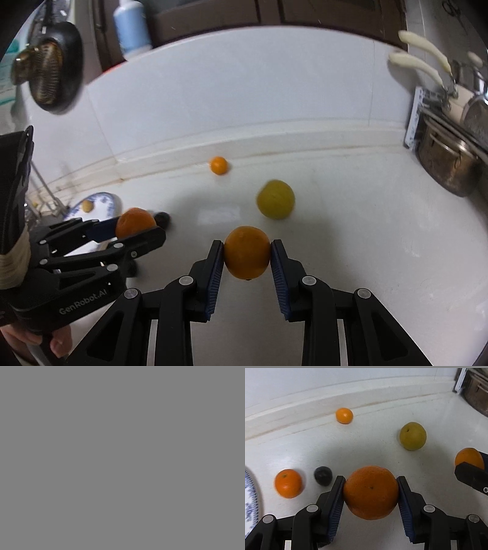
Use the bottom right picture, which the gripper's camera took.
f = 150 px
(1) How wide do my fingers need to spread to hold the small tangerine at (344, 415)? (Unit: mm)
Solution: 36
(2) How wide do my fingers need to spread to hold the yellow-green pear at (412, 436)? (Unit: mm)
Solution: 48
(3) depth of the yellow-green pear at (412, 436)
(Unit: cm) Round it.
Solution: 25
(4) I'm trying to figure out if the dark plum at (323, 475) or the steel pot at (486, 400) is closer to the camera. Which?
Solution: dark plum
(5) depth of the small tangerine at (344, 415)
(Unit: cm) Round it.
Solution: 29
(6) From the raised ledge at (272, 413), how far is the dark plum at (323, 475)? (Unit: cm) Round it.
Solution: 17
